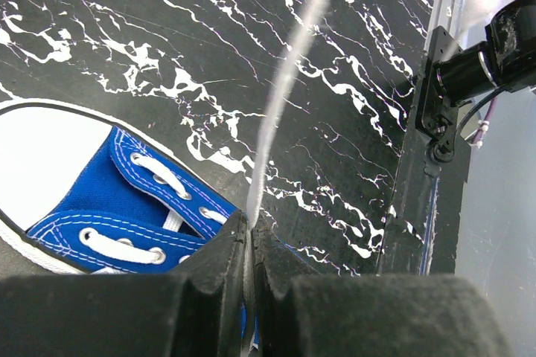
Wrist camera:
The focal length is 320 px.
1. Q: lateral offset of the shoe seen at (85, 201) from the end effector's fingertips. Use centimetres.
About 8.0 centimetres to the left, I think.
